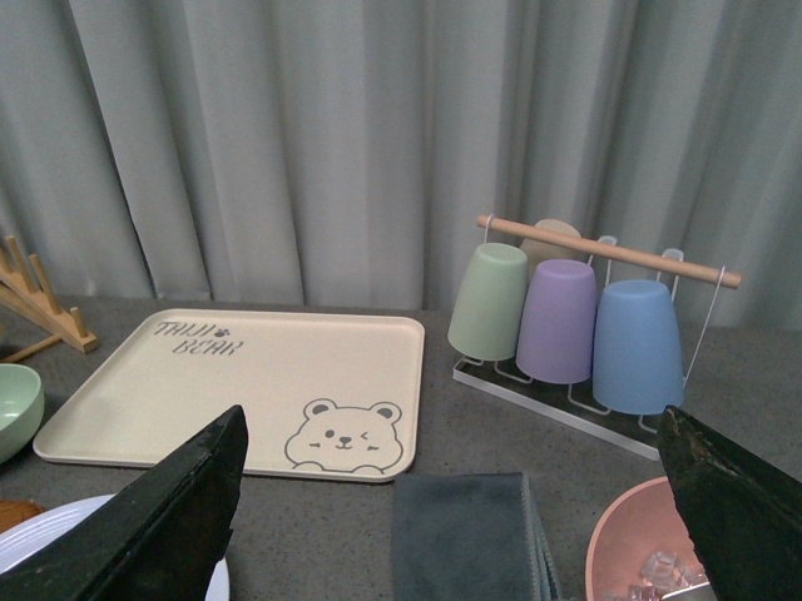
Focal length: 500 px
Operator: What forward distance along the gripper's pointing direction separates the fingertips from the pink bowl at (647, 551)?
Robot: Approximately 139 millimetres.
Operator: How far does the TCP still need to travel forward to reach the level of the folded grey cloth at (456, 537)?
Robot: Approximately 174 millimetres.
Operator: In a straight line, how far is the plate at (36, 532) from the fingertips?
Robot: Approximately 426 millimetres.
Operator: For alignment with the folded grey cloth, what lateral step should the arm take?
Robot: Right 35 millimetres.
